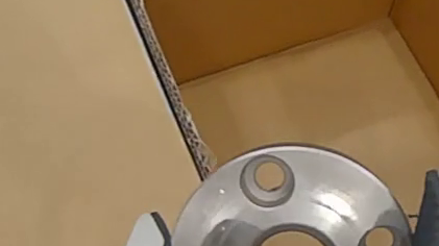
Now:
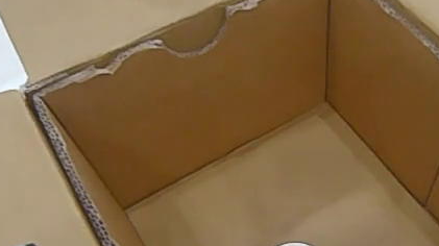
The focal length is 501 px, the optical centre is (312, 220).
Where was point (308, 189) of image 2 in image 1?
[357, 101]
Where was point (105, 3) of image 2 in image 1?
out of view
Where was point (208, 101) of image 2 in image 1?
out of view
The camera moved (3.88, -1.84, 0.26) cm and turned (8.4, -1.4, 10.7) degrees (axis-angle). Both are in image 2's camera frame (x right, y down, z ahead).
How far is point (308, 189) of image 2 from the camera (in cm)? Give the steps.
Same point in image 1: (357, 101)
Lens distortion: small
Without the rotation = (357, 101) rotated by (-8.4, 1.4, -10.7) degrees = (352, 169)
Parallax in x = 352 - 308 = 44 px
Pixels from centre = 352 - 312 = 40 px
Depth = (focal length * move right - pixels from centre * move ahead) / parallax = (501 * 3.88 - 40 * 0.26) / 44 = (1943.88 - 10.4) / 44 = 1933.48 / 44 = 43.9 cm
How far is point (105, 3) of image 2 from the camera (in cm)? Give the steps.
Same point in image 1: out of view, so can't triangulate
Depth by eye ≈ 32.8 cm
